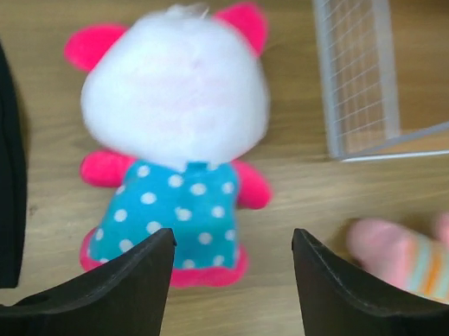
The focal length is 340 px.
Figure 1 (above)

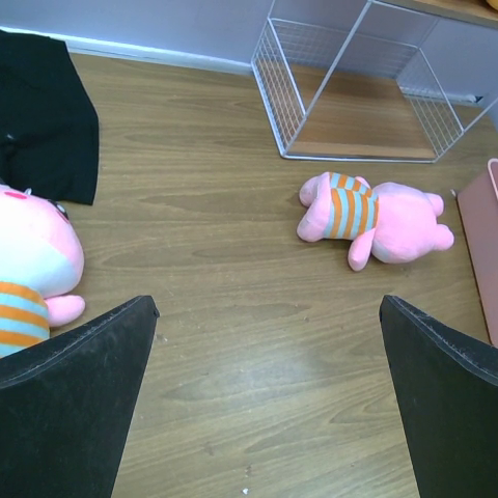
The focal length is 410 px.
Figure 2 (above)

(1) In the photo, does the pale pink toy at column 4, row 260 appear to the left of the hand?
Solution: Yes.
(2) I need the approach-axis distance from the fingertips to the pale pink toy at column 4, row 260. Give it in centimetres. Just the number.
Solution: 12
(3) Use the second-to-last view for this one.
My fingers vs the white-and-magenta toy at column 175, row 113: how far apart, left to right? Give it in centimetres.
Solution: 4 left
